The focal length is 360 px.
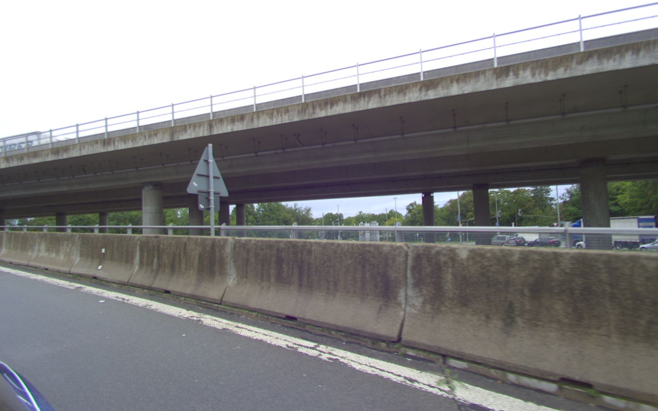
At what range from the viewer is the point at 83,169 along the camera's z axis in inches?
876

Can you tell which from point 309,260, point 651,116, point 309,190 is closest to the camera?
point 651,116

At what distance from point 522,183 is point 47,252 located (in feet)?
96.0

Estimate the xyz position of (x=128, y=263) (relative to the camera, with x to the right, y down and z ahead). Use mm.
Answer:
(-4190, 1177, 7471)

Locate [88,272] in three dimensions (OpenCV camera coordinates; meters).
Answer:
(-5.63, 1.53, 8.33)

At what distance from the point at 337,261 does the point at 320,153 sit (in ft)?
121

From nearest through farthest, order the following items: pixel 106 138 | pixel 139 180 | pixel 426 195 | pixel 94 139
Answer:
pixel 94 139, pixel 106 138, pixel 139 180, pixel 426 195

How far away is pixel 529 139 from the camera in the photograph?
1454 centimetres

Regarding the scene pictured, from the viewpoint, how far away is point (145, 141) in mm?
17366

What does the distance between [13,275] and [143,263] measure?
20.4 ft

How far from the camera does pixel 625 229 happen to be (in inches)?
150

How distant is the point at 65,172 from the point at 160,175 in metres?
6.81

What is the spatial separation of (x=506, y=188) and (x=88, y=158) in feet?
111

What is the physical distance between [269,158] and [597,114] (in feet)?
44.0

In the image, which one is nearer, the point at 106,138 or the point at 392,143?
the point at 392,143

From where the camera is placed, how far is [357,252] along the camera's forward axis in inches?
167

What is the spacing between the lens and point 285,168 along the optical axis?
18.7m

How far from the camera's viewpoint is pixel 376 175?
24336 mm

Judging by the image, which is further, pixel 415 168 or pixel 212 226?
pixel 415 168

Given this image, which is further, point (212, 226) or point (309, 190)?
point (309, 190)

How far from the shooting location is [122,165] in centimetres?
2137

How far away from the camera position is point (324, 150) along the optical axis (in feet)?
53.0

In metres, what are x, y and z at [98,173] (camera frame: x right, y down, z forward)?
(-15.10, -2.01, 23.43)
